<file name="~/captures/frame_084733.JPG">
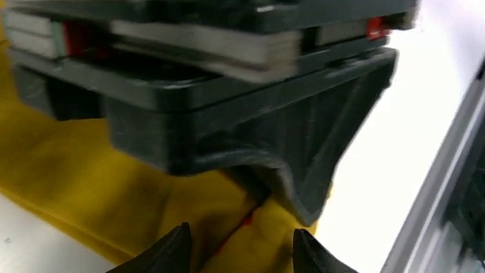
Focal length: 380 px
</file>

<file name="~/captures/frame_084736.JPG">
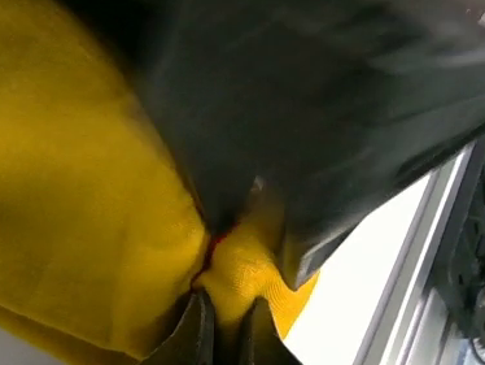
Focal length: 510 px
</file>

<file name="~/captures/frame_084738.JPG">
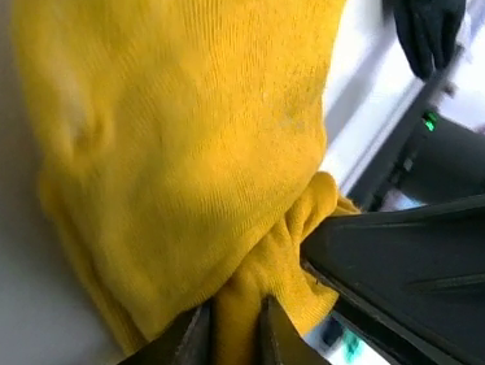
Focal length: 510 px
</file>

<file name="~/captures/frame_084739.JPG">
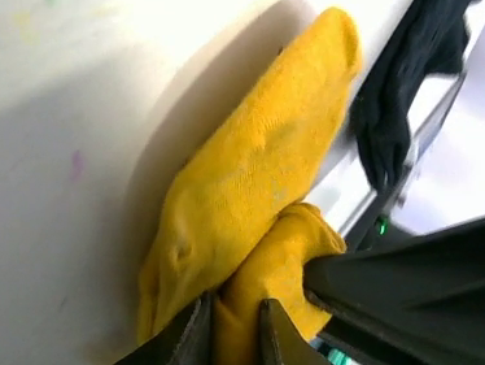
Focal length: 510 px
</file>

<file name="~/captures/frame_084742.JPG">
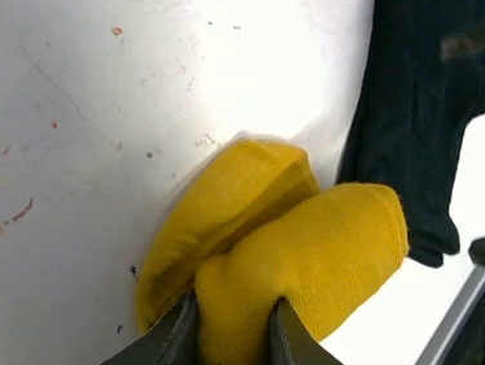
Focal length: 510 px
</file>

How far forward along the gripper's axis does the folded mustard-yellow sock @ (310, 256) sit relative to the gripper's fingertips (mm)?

approx. 9 mm

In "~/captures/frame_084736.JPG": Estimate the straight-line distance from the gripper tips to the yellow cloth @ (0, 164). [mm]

approx. 72 mm

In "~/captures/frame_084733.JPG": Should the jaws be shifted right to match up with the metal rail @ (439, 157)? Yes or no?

yes

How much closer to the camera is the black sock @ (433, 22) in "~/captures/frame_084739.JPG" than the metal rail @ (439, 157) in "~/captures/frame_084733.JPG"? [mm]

73 mm

